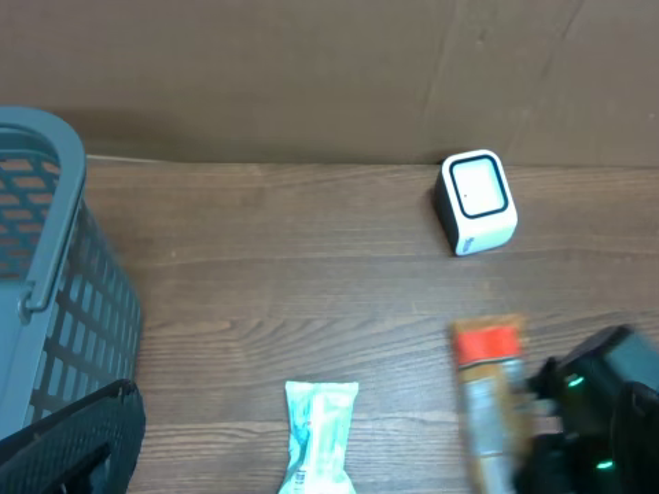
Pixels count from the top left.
[request] How far back from the lens is point (245,249)? Report lengths in mm.
[reply] 635 mm
[request] Range to point (302,136)? Report lengths in mm.
[reply] 670 mm
[request] Which is closer to the camera if you compare point (364,99) and point (352,472)?
[reply] Point (352,472)
[request] In this picture, how far from the camera is point (183,103)? Report lengths in mm.
[reply] 623 mm
